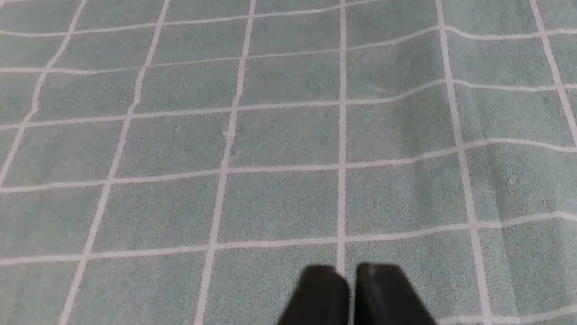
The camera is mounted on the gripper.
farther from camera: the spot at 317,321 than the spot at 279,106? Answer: no
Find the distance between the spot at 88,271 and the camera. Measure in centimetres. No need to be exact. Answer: 31
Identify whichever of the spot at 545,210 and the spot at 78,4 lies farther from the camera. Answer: spot at 78,4
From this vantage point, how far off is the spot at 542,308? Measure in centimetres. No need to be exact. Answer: 27
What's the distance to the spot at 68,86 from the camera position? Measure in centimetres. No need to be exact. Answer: 40
